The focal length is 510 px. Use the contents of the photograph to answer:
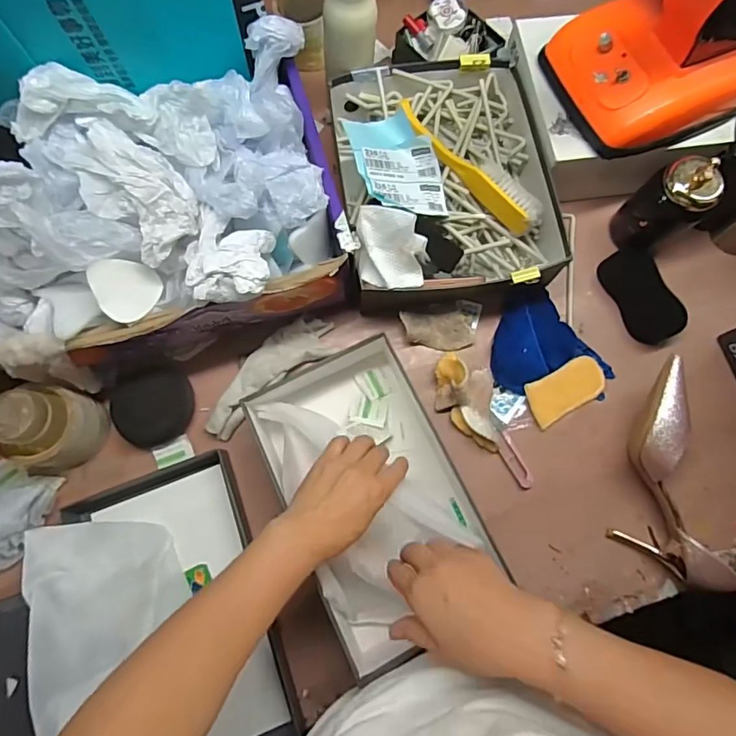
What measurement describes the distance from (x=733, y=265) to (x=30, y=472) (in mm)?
940

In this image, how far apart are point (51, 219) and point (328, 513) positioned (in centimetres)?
37.3

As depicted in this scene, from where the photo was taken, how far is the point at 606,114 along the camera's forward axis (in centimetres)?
56.2

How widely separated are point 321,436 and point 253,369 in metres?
0.131

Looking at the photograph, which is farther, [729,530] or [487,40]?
[487,40]

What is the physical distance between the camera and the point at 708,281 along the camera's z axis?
26.34 inches

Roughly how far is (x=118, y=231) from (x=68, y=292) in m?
0.086

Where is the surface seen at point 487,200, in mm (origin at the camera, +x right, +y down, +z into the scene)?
(153, -215, 627)

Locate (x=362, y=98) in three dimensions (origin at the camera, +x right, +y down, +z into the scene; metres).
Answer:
(-0.008, -0.374, 0.669)

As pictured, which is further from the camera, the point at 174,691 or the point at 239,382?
the point at 239,382

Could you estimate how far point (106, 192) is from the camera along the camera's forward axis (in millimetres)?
500

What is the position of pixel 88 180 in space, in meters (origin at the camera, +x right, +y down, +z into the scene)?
(-0.276, -0.187, 0.493)

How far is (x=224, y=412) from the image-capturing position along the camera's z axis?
61.8 cm

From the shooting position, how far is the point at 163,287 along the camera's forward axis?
55.5 centimetres

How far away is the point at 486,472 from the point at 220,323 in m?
0.361

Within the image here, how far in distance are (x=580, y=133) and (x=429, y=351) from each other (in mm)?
325

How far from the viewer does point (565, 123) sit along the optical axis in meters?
0.599

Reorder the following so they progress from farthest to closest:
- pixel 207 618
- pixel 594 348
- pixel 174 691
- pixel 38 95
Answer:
pixel 594 348
pixel 38 95
pixel 207 618
pixel 174 691

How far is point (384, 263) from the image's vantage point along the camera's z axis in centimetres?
56.9

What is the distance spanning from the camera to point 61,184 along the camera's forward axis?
529 millimetres

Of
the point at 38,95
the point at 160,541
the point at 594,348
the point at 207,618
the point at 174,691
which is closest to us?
the point at 174,691

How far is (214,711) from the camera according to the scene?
359 millimetres
